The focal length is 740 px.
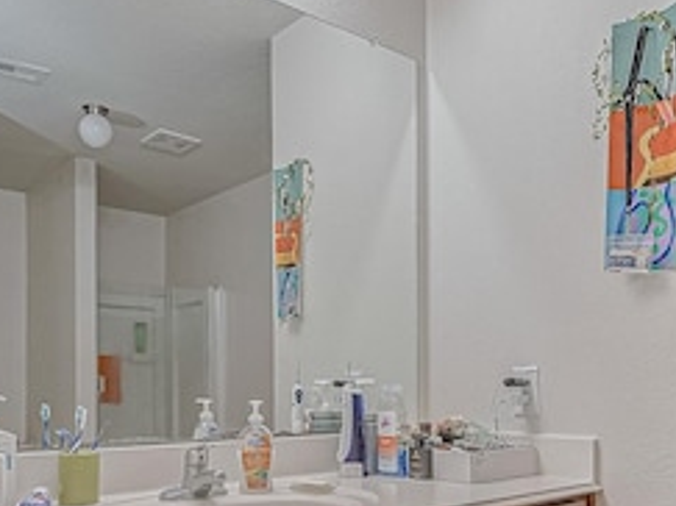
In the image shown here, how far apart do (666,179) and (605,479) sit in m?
0.70

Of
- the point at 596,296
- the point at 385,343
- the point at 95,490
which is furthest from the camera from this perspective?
the point at 385,343

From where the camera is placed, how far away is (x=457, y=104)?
2.24 m

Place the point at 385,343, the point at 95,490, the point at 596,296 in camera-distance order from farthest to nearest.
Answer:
the point at 385,343
the point at 596,296
the point at 95,490

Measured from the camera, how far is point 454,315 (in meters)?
2.15

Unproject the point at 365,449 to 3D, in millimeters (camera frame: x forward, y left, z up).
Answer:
(1888, -76, -523)

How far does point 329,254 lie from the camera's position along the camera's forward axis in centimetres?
213

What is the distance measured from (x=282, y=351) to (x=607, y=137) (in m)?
0.97

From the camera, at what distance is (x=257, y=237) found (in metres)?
2.02

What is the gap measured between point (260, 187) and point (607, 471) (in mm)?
1150

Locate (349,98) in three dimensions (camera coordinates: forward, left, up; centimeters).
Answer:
(221, -4, 42)

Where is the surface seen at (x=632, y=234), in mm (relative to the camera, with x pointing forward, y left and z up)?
(1682, -669, 29)

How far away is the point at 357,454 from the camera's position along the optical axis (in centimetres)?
188

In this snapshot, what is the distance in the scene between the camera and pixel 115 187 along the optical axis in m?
1.77

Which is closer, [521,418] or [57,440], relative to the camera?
[57,440]

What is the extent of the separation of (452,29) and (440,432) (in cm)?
119

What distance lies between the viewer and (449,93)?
7.46ft

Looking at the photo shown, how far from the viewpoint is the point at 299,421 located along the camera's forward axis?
1.96 m

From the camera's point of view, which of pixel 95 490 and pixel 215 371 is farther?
pixel 215 371

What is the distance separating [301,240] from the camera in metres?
2.09

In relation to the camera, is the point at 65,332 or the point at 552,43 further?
the point at 552,43

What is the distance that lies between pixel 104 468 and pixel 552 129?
4.48 feet

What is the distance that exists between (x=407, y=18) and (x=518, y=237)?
783mm
